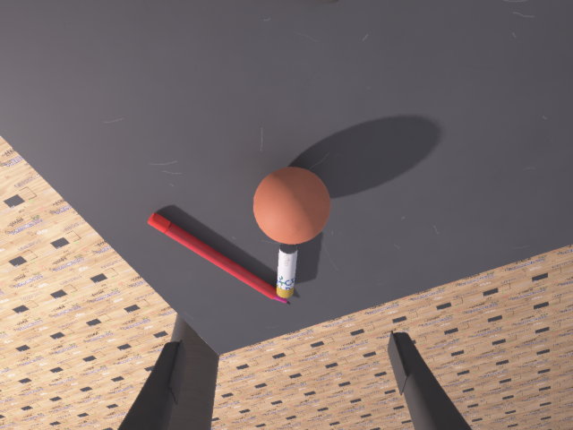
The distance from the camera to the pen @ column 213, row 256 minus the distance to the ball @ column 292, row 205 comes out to 0.071 meters.
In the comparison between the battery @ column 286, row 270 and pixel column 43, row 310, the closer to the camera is the battery @ column 286, row 270.
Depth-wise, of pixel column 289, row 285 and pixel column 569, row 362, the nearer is pixel column 289, row 285.
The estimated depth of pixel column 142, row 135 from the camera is 0.232 meters.
